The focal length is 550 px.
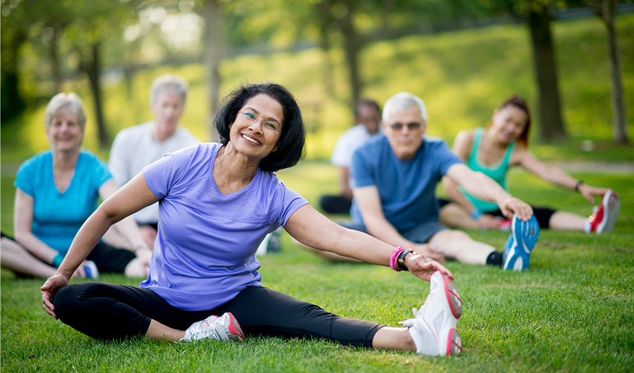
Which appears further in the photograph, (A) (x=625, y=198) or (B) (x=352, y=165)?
(A) (x=625, y=198)

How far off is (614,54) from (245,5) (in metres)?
12.6

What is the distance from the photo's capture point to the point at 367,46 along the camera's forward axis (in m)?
34.8

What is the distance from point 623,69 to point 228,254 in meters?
25.9

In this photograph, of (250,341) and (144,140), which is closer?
(250,341)

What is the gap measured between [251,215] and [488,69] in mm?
27638

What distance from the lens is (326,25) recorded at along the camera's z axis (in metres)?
26.2

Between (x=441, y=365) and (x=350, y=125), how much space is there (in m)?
25.8

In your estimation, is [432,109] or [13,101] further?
[13,101]

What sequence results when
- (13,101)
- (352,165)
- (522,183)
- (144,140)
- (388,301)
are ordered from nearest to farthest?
(388,301) → (352,165) → (144,140) → (522,183) → (13,101)

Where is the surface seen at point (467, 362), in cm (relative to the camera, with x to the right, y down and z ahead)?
(72, 84, 265)

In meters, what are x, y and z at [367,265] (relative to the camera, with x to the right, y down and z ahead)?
(0.53, 0.83, 5.79)

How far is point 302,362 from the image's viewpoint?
2736 millimetres

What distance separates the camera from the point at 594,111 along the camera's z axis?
73.1 ft

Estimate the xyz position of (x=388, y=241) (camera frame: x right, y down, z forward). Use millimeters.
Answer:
(645, 496, 5000)

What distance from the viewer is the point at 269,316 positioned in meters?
3.15

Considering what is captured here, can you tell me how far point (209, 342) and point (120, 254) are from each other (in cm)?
263

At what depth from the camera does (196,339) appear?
3.09 metres

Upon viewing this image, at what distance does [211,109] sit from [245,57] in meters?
25.2

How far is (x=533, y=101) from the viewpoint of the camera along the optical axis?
969 inches

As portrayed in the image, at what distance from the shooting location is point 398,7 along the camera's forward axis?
1141 inches

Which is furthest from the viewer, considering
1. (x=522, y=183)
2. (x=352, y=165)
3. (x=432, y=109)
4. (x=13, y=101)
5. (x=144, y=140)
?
(x=13, y=101)

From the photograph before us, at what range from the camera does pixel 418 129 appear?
5215mm
